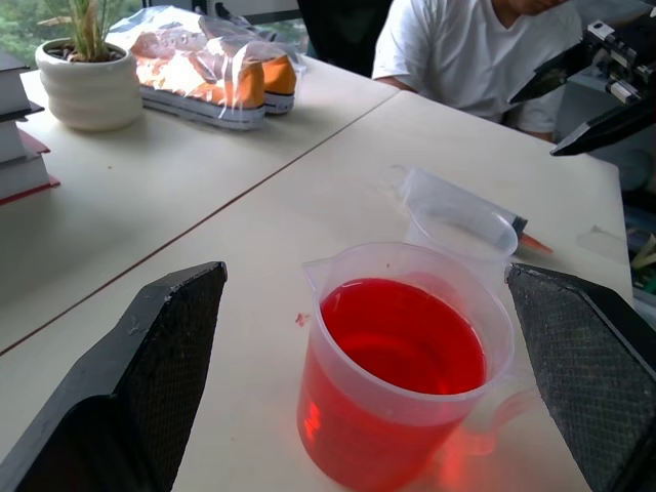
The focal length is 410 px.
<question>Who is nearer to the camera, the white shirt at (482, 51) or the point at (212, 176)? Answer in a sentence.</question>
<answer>Of the white shirt at (482, 51) and the point at (212, 176), the lower depth value goes to the point at (212, 176).</answer>
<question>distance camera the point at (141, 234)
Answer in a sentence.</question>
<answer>Looking through the camera, the point at (141, 234) is about 34.4 cm away.</answer>
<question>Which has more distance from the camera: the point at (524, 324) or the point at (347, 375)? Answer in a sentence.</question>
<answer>Of the point at (347, 375) and the point at (524, 324), the one farther from the camera is the point at (347, 375).</answer>
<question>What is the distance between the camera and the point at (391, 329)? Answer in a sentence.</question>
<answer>Seen from the camera, the point at (391, 329) lies at a depth of 23.8 cm.</answer>
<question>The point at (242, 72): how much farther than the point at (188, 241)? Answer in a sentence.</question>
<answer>The distance from the camera to the point at (242, 72) exceeds that to the point at (188, 241) by 13.2 cm.</answer>
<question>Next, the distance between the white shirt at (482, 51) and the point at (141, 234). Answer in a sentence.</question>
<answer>The real-world distance between the white shirt at (482, 51) and the point at (141, 234) is approximately 86.7 cm.</answer>
